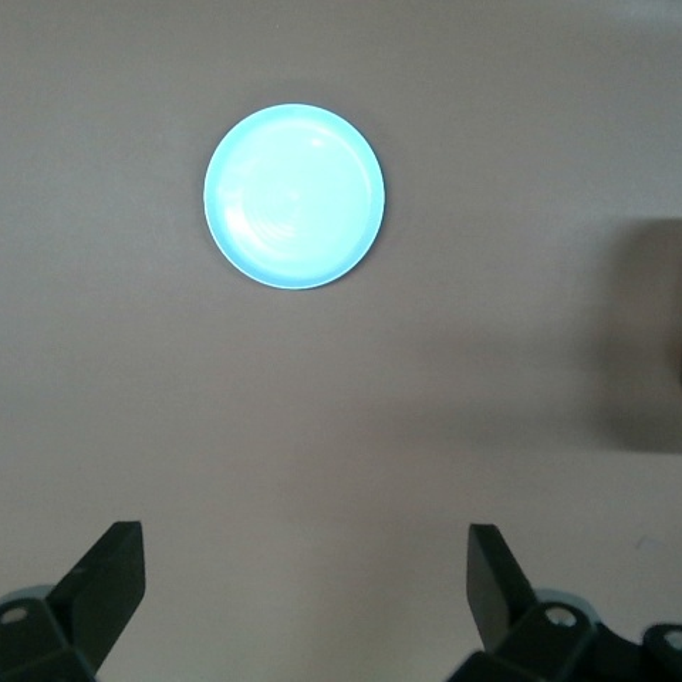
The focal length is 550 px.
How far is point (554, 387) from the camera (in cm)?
60.6
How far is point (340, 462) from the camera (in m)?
0.618
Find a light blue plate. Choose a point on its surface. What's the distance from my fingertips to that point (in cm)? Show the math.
Where the fingertips would meet: at (305, 555), depth ~ 16.4 cm
Light blue plate: at (296, 195), depth ~ 57.1 cm
Forward = object depth - fingertip depth = 57.1 - 16.4 = 40.7 cm
Right of the fingertips ~ -3.5 cm
Down from the fingertips ~ -22.0 cm
Total distance = sqrt(forward**2 + right**2 + down**2) = sqrt(40.7**2 + (-3.5)**2 + (-22.0)**2) = 46.4 cm
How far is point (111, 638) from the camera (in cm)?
12.9
